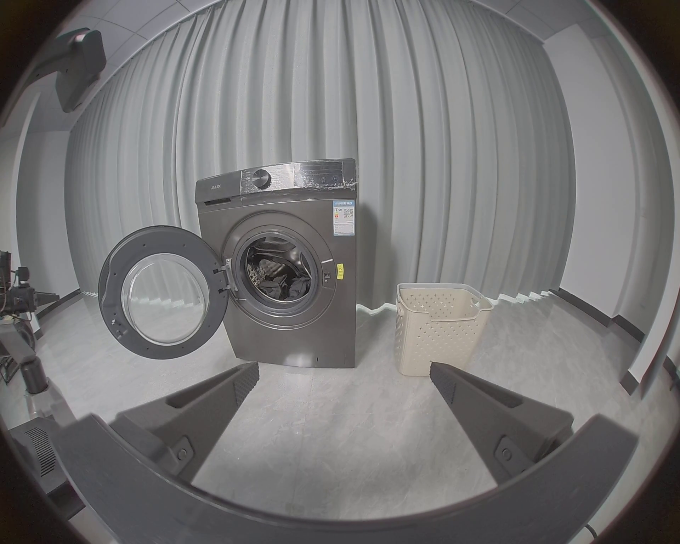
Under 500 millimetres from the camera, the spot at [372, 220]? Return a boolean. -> false
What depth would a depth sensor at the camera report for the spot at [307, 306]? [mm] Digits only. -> 679
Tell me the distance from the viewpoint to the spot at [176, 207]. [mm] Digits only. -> 1010
